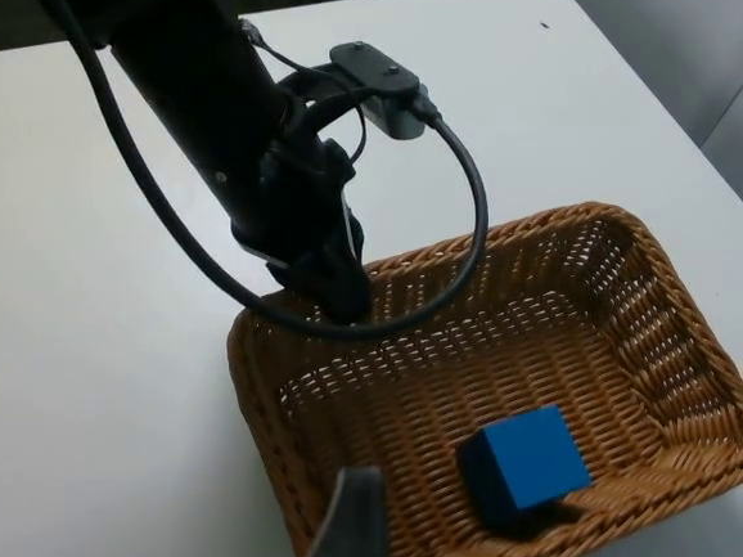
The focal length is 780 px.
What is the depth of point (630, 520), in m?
0.42
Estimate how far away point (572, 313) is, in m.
0.57
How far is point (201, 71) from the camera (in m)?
0.33
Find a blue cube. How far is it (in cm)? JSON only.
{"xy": [523, 466], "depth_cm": 44.1}
